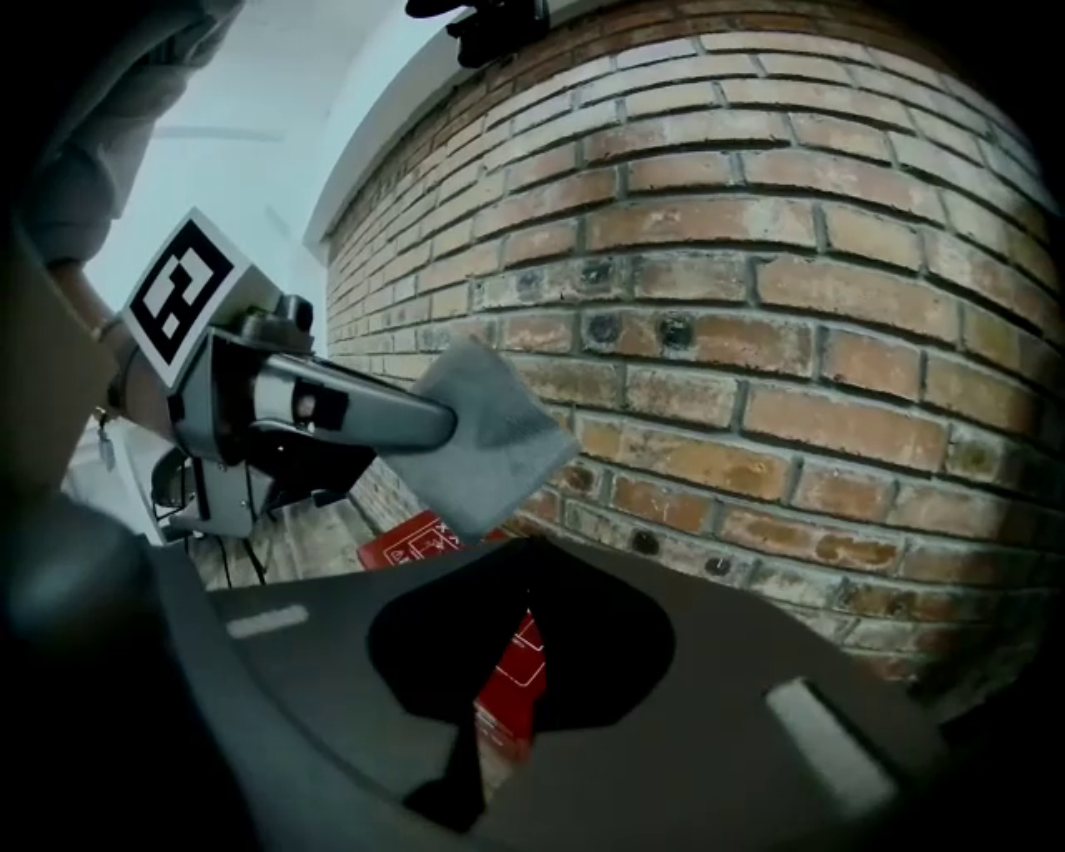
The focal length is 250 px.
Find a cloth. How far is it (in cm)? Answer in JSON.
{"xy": [505, 448], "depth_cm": 15.1}
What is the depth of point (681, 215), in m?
0.187
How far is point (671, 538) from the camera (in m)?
0.251
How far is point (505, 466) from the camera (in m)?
0.149
